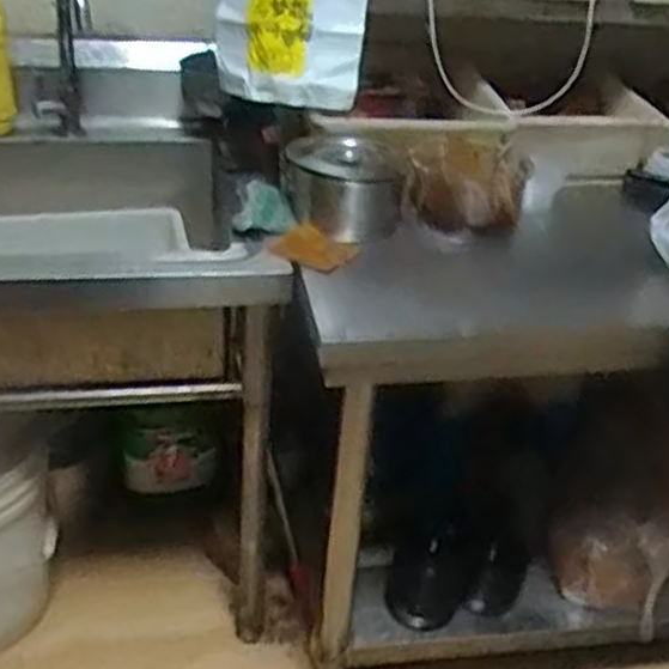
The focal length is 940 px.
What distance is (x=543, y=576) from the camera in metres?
1.590

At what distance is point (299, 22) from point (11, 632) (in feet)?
3.743

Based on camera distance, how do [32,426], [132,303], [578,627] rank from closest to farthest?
[132,303]
[32,426]
[578,627]

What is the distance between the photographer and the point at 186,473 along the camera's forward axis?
1919 mm

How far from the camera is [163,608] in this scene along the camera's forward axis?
174.2 cm

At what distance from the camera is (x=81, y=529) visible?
1.938 m

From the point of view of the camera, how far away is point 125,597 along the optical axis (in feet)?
5.806

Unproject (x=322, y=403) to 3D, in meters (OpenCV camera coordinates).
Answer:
(-0.020, 0.120, 1.659)

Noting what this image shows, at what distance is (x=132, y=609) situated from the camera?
1739 millimetres

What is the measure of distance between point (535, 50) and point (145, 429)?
3.280 feet

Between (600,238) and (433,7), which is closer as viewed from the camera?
(433,7)

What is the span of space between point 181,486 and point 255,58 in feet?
3.087

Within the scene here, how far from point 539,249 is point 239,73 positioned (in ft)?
1.876

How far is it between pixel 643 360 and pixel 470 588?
0.519 m

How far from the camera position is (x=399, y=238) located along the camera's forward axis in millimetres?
1355

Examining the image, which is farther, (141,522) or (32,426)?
(141,522)

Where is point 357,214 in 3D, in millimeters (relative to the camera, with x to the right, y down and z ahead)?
(32, -169, 1318)

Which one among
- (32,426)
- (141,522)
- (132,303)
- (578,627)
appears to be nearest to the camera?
(132,303)

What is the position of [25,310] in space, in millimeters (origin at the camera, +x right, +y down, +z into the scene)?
(-397, -32, 1235)

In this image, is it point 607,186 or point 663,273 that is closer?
point 663,273

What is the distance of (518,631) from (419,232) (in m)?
0.701

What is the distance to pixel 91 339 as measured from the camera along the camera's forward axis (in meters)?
1.297

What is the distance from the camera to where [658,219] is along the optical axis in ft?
4.151
